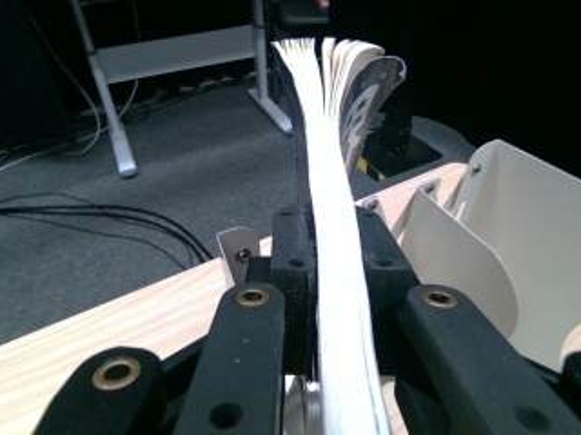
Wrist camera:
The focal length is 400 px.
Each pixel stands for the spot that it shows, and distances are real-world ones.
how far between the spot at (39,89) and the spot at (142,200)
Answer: Approx. 52.7 cm
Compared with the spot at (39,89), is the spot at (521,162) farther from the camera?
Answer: No
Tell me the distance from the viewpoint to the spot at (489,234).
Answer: Approx. 32.4 cm
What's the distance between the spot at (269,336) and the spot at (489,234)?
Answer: Approx. 31.0 cm
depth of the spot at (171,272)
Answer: Approx. 124.4 cm
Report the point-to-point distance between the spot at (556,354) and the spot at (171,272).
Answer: Approx. 110.8 cm
